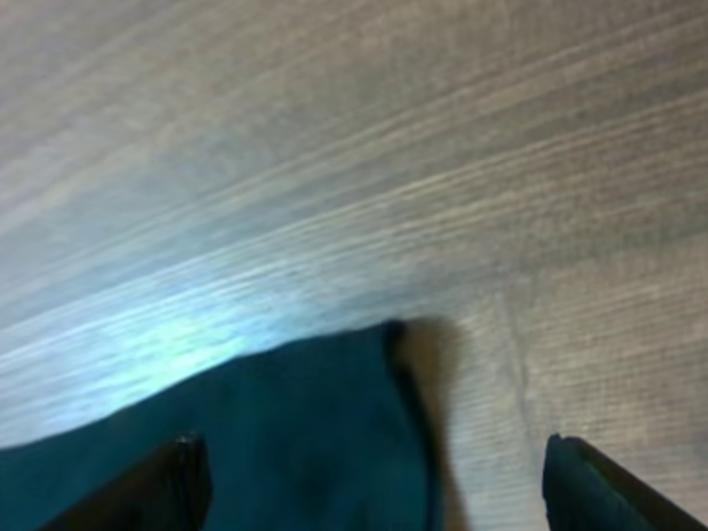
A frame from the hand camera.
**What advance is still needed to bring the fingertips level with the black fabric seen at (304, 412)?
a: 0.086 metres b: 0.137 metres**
a

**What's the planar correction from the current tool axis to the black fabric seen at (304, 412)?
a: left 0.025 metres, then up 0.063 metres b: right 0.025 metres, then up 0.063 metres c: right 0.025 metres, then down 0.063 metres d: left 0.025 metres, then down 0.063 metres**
d

